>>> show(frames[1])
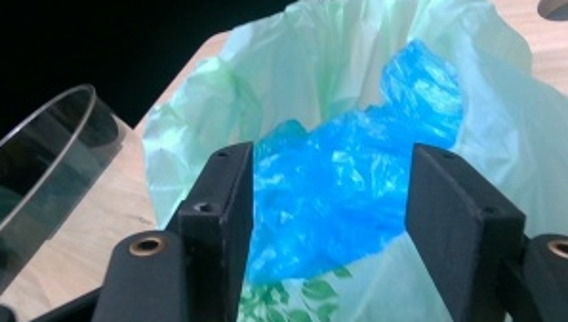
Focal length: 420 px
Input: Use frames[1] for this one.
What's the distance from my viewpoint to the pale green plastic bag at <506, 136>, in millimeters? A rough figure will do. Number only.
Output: 134
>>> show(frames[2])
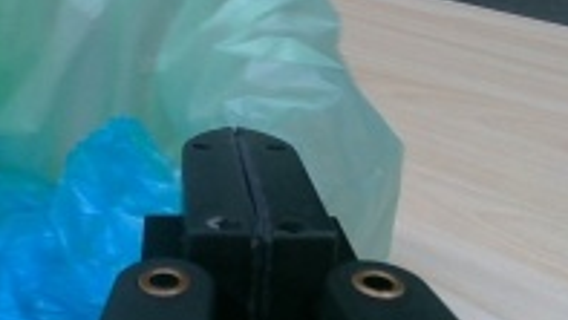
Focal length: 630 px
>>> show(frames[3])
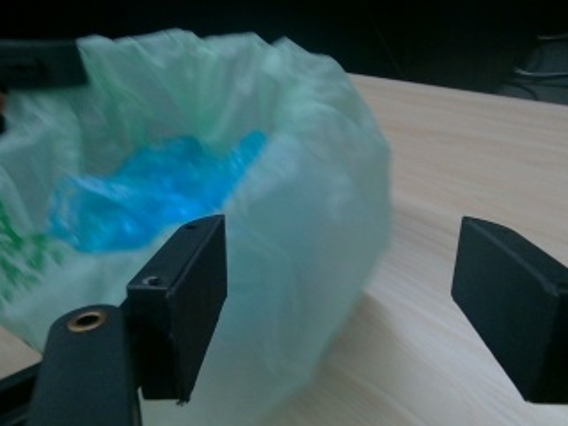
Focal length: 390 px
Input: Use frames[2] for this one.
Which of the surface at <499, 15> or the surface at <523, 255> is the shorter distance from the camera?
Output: surface at <523, 255>
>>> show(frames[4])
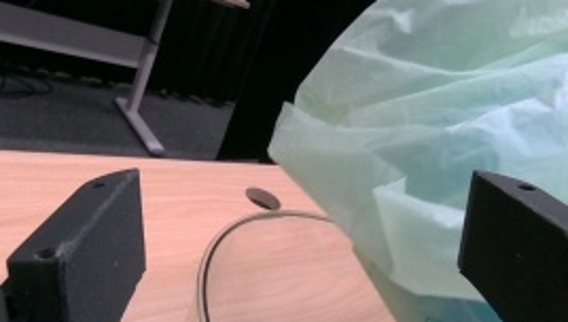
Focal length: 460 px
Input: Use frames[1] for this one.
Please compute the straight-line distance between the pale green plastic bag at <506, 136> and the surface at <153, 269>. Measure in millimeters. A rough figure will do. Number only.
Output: 119
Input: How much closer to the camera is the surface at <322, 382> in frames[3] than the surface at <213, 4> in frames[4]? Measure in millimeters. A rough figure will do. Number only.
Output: 2385
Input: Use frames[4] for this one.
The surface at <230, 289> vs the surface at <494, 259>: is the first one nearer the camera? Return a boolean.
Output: False
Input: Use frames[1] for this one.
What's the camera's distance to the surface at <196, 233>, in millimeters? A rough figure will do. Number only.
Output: 73
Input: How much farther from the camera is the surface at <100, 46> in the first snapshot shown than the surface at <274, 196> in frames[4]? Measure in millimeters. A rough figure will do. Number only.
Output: 525
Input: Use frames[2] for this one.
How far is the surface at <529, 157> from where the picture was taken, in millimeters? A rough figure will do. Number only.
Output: 371
